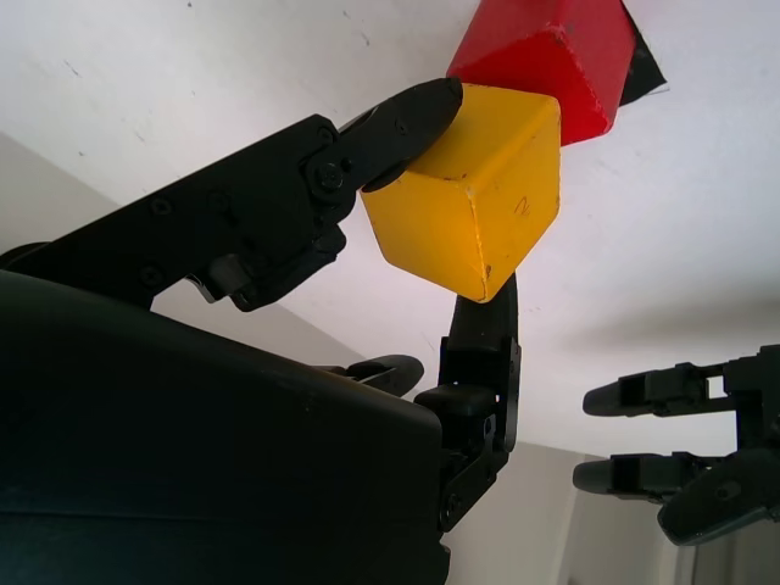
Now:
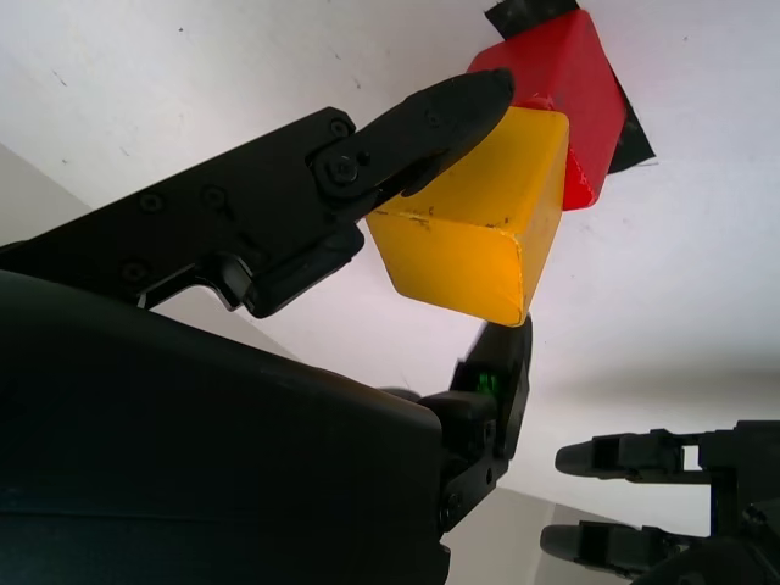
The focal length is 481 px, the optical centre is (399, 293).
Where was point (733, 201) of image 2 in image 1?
[745, 121]
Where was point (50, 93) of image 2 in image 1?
[63, 85]
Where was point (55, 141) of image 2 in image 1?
[71, 135]
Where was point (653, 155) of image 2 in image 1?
[664, 81]
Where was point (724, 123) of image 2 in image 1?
[734, 40]
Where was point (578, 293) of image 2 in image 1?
[595, 234]
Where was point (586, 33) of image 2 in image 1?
out of view
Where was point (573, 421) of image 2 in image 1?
[597, 367]
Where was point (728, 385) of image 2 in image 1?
[749, 314]
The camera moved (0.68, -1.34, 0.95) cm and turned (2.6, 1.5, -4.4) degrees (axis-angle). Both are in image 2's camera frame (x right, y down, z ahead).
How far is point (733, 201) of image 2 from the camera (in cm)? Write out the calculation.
Same point in image 1: (745, 121)
Lens distortion: small
Corrected for the turn = (745, 121) rotated by (-2.6, -1.5, 4.4) degrees = (733, 174)
Parallax in y = 174 − 201 = -27 px
Pixels from centre = 174 − 293 = -119 px
Depth = (focal length × move down − pixels from centre × move ahead) ÷ parallax = (481 × (-1.34) − (-119) × 0.95) ÷ (-27) = (-644.54 − (-113.05)) ÷ (-27) = -531.49 ÷ (-27) = 19.7 cm
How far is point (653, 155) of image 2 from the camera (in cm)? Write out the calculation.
Same point in image 1: (664, 81)
Lens distortion: small
Corrected for the turn = (664, 81) rotated by (-2.6, -1.5, 4.4) degrees = (657, 129)
Parallax in y = 129 − 155 = -26 px
Pixels from centre = 129 − 293 = -164 px
Depth = (focal length × move down − pixels from centre × move ahead) ÷ parallax = (481 × (-1.34) − (-164) × 0.95) ÷ (-26) = (-644.54 − (-155.8)) ÷ (-26) = -488.74 ÷ (-26) = 18.8 cm
